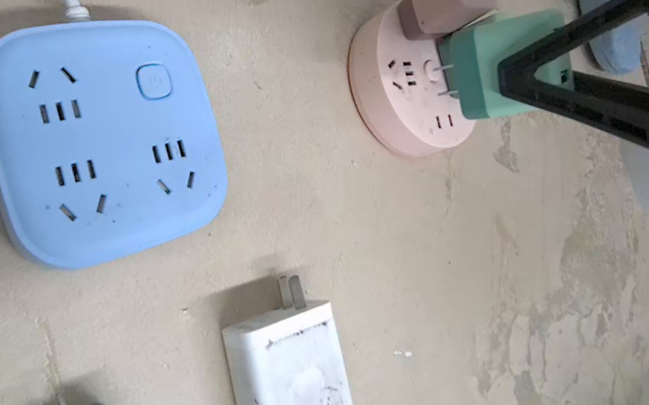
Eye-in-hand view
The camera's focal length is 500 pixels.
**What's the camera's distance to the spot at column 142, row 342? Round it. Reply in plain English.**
From the viewpoint of this photo, the spot at column 142, row 342 is 23 cm away.

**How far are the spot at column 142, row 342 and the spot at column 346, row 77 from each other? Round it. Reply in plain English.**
The estimated distance from the spot at column 346, row 77 to the spot at column 142, row 342 is 20 cm.

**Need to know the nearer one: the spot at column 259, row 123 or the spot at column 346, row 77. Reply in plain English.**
Of the spot at column 259, row 123 and the spot at column 346, row 77, nearest the camera position is the spot at column 259, row 123.

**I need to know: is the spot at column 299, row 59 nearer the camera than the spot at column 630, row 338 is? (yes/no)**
Yes

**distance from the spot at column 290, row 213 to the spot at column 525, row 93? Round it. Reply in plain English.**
Straight-line distance, the spot at column 290, row 213 to the spot at column 525, row 93: 14 cm.

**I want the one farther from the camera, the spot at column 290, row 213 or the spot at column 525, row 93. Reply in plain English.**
Between the spot at column 290, row 213 and the spot at column 525, row 93, the object deeper in the scene is the spot at column 290, row 213.

